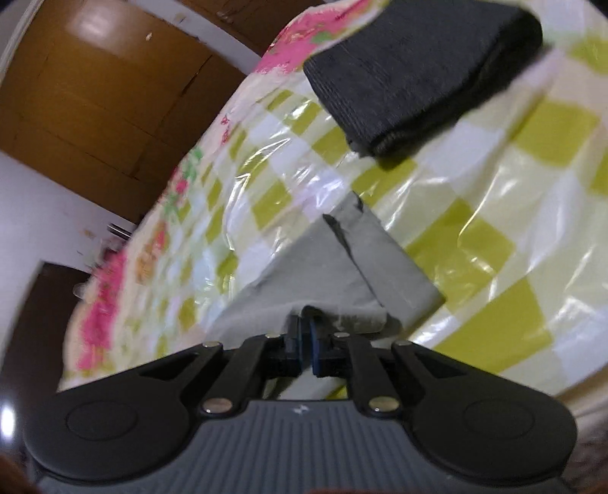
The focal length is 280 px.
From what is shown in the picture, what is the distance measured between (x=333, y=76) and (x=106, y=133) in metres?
2.411

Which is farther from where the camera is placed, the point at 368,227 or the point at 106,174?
the point at 106,174

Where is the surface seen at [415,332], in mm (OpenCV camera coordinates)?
(62, 43, 140)

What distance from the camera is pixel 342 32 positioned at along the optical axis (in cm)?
46.5

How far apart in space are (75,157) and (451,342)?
281.1 cm

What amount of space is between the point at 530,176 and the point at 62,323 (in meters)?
1.814

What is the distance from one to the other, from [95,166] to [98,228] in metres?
0.562

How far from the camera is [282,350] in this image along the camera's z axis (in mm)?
93

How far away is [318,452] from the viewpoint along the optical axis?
0.143ft

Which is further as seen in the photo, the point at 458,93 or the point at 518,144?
the point at 458,93

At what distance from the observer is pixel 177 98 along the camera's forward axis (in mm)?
1861

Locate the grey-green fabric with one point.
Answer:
(322, 274)

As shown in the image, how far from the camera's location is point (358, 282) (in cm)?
16.1

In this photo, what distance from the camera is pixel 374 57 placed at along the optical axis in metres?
0.233

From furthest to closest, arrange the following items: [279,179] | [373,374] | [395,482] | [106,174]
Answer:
[106,174] → [279,179] → [373,374] → [395,482]

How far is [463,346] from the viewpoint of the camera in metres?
0.126

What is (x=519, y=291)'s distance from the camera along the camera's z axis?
113mm

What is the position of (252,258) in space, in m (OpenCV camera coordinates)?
(-0.055, 0.006, 0.322)
